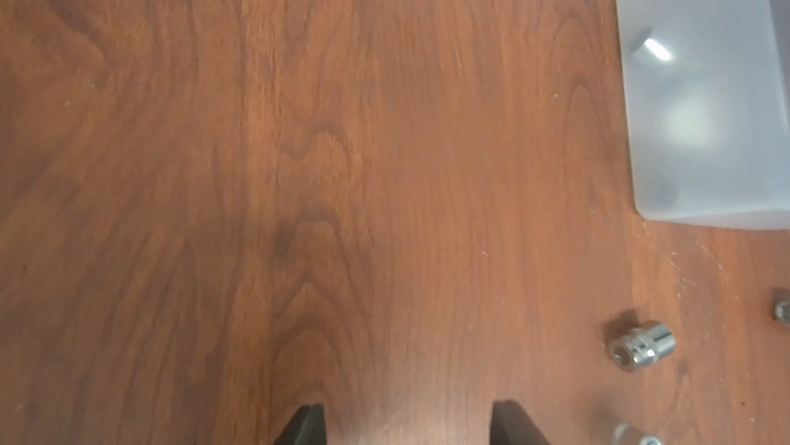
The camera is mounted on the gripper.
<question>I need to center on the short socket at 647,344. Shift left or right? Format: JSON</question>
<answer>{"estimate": "right"}</answer>
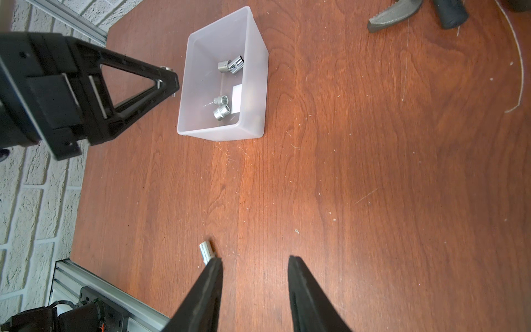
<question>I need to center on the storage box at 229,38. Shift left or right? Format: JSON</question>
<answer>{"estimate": "left"}</answer>
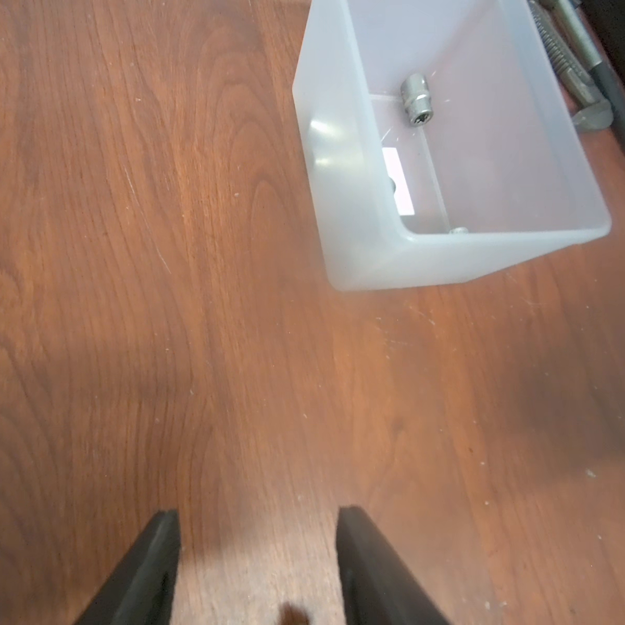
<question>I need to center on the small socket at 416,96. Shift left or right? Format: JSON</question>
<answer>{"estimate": "right"}</answer>
